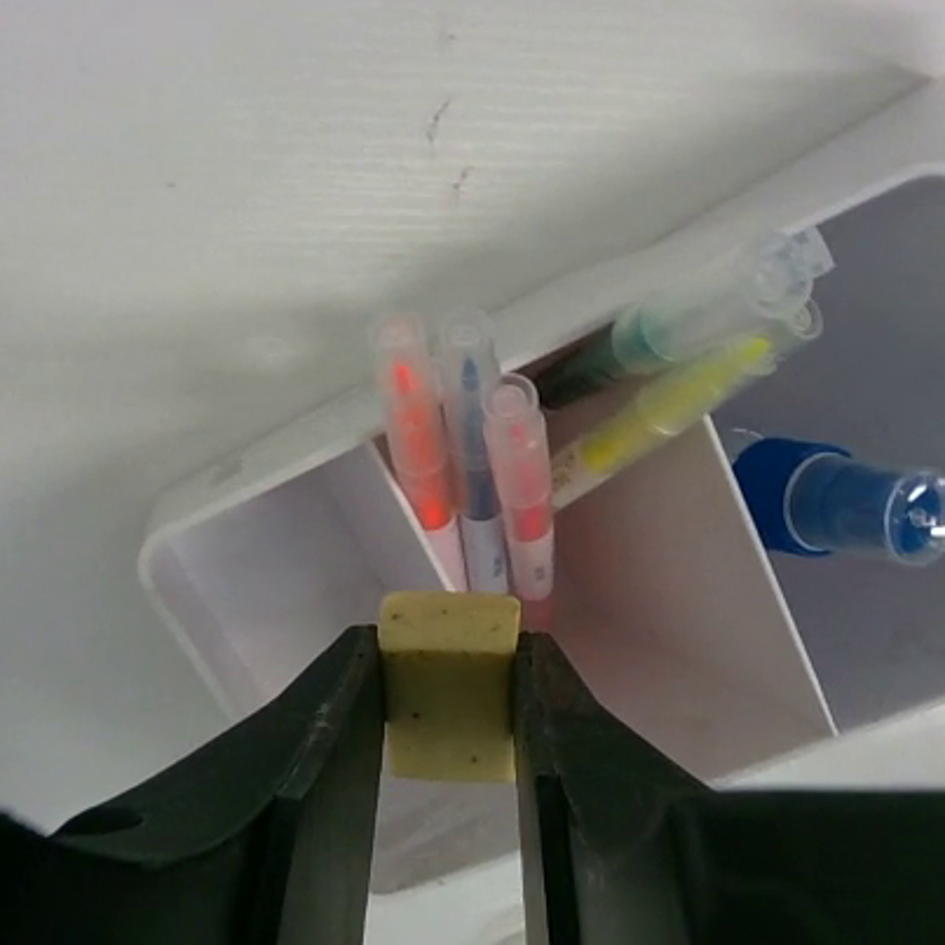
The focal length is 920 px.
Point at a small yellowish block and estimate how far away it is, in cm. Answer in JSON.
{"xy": [446, 646], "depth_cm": 13.5}
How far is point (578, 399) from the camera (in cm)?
17.3
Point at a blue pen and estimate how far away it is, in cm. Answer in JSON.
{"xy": [467, 345], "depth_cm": 13.6}
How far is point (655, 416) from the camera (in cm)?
15.3
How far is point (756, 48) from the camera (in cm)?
27.2
